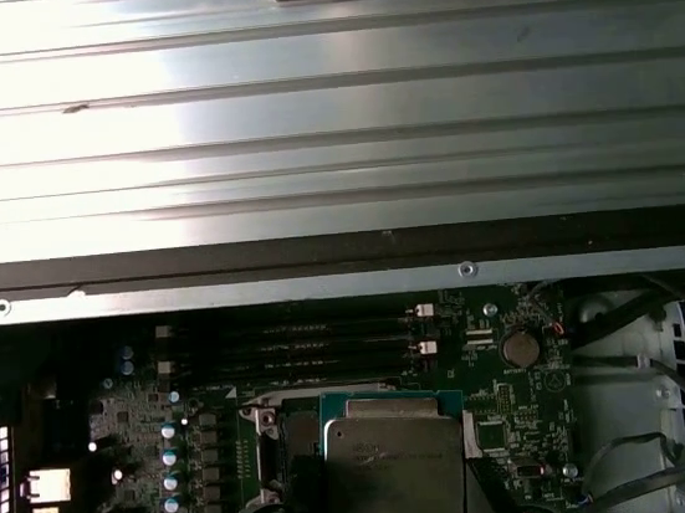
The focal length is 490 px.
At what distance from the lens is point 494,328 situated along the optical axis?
0.929ft

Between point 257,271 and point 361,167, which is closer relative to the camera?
point 257,271

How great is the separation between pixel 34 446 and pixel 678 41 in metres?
0.449

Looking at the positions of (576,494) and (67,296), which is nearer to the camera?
(67,296)

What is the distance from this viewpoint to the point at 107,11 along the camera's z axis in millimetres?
328

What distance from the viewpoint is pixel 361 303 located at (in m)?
0.289

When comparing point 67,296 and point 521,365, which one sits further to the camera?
point 521,365

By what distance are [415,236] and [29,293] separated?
116 millimetres

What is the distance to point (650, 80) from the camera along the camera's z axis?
0.976 feet

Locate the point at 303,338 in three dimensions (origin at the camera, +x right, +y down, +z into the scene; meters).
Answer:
(-0.022, 0.048, 0.287)

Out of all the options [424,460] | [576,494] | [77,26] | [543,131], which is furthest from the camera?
[77,26]

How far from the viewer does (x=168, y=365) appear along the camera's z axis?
0.899ft

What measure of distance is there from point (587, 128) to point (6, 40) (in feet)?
1.249

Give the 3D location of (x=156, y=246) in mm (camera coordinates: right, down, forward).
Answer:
(-115, -6, 307)

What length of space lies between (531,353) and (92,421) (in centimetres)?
26.0

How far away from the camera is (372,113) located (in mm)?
307

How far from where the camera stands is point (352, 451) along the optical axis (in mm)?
141

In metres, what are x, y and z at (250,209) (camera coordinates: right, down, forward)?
(-0.056, -0.029, 0.305)

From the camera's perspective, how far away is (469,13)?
0.310m

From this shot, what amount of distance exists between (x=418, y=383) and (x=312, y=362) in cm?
6.2

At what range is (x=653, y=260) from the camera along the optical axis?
13.7cm

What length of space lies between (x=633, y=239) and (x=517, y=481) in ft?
0.621

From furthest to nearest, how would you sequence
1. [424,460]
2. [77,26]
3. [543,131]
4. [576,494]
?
[77,26] → [543,131] → [576,494] → [424,460]
